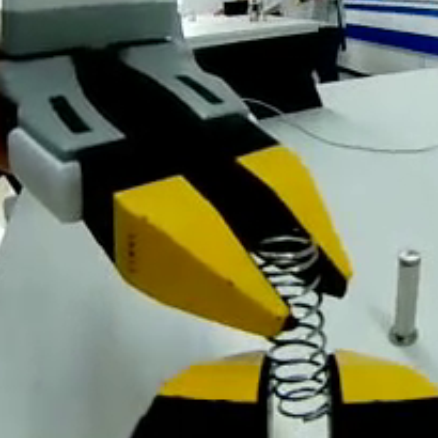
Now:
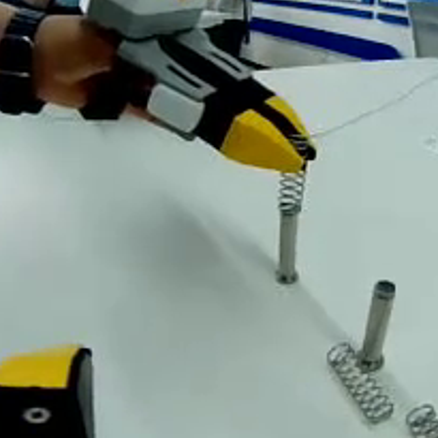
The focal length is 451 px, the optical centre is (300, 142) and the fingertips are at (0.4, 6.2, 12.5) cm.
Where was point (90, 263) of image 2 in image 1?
[164, 325]
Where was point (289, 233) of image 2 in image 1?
[409, 286]
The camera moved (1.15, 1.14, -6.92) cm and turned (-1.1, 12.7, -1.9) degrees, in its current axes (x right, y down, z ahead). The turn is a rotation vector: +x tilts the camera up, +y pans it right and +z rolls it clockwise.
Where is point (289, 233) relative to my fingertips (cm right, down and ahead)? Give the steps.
In image 1: (409, 286)
Lens distortion: too large to triangulate
Estimated depth ~ 29.2 cm
Right of the camera = (x - centre x) * depth / focal length = (289 - 300) * 29.2 / 451 = -0.7 cm
Down from the camera = (y - centre y) * depth / focal length = (233 - 142) * 29.2 / 451 = 5.9 cm
From the fingertips = (right, down, depth) - fingertips = (-0.7, 5.9, 29.2) - (0.4, 6.2, 12.5) = (-1.1, -0.3, 16.7) cm
Between the fingers? no
